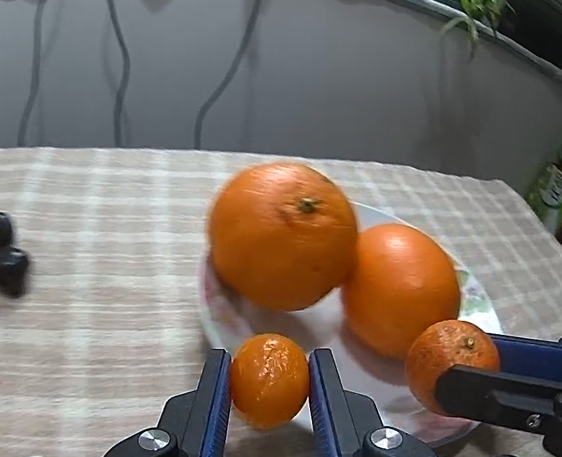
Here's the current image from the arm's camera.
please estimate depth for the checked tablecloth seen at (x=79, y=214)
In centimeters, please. 25.4 centimetres
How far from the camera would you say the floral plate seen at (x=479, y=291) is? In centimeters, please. 24.4 centimetres
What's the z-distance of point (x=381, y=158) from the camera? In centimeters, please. 66.4 centimetres
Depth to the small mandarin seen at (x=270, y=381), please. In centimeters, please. 10.7 centimetres
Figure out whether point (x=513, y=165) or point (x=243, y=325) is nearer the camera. point (x=243, y=325)
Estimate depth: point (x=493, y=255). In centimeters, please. 35.9 centimetres
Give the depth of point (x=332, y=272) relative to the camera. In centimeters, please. 18.4 centimetres
